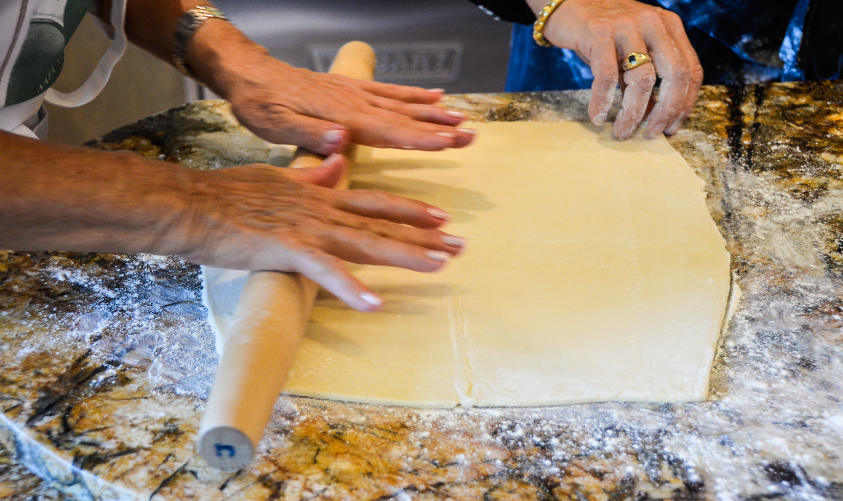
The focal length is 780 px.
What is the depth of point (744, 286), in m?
0.810
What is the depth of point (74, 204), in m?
0.653
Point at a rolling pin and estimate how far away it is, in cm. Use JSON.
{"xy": [264, 332], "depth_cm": 64.2}
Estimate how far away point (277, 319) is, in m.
0.657
